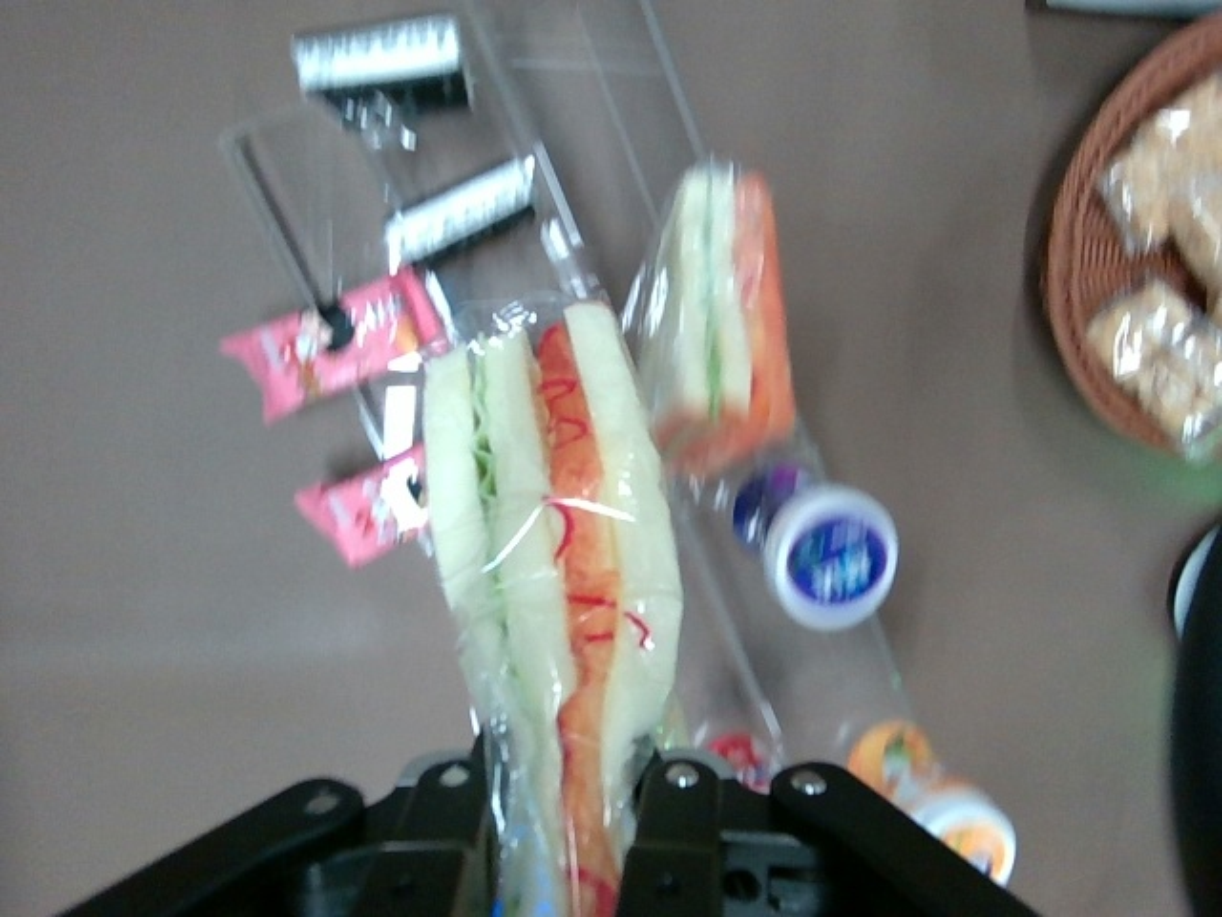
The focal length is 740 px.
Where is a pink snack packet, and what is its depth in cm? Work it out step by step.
Position in the image: (371, 511)
Opposite edges: (358, 476), (387, 551)
Apparent span = sqrt((387 - 358)**2 + (551 - 476)**2) = 80 px
True span ~ 5.0 cm
Distance = focal length * true span / apparent span = 740 * 5.0 / 80 = 46.2 cm
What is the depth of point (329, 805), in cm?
10.3
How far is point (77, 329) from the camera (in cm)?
47.6
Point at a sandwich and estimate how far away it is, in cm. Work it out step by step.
Position in the image: (548, 514)
Opposite edges: (461, 631), (680, 595)
Apparent span = sqrt((680 - 461)**2 + (631 - 595)**2) = 222 px
True span ~ 4.2 cm
Distance = focal length * true span / apparent span = 740 * 4.2 / 222 = 14.0 cm
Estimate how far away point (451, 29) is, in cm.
33.6
